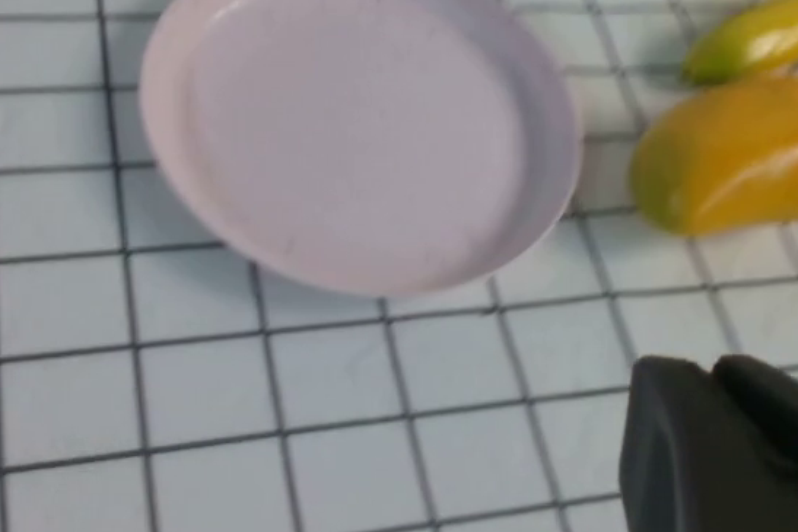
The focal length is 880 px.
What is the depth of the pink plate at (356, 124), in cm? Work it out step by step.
Physical span ≈ 18.6 cm
Edge pixels: (142, 75), (579, 166)
Span in the image = √((579 - 142)² + (166 - 75)²) = 446 px
Depth = focal length × physical span / span in the image = 880 × 18.6 / 446 = 36.7 cm
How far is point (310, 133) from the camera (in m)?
0.377
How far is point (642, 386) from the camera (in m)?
0.109
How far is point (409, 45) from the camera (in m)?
0.408
